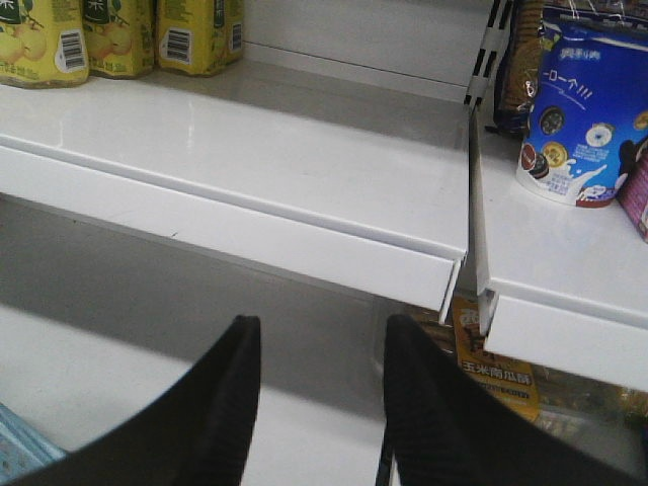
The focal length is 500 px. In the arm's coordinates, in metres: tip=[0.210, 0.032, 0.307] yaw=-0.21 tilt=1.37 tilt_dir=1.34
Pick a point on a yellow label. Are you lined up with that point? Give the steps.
Yellow label: at (44, 55)
Going straight down, the gripper lands at: (300, 461)
Offset right in the picture ≈ -0.204 m
Offset up in the picture ≈ 0.299 m
Picture right, in the arm's axes = (cos(yaw), sin(yaw)) = (cos(-0.21), sin(-0.21)) = (0.978, -0.208)
Picture up, in the arm's axes = (-sin(yaw), cos(yaw)) = (0.208, 0.978)
Move = offset right · picture right + offset up · picture up = -0.204 · (0.978, -0.208) + 0.299 · (0.208, 0.978) = (-0.137, 0.335) m
Goal = tip + move = (0.210, 0.032) + (-0.137, 0.335) = (0.073, 0.367) m
Length of the move = √((-0.137)² + 0.335²) = 0.362 m
Lined up (within 0.02 m)? 0.362 ≥ 0.02, so no
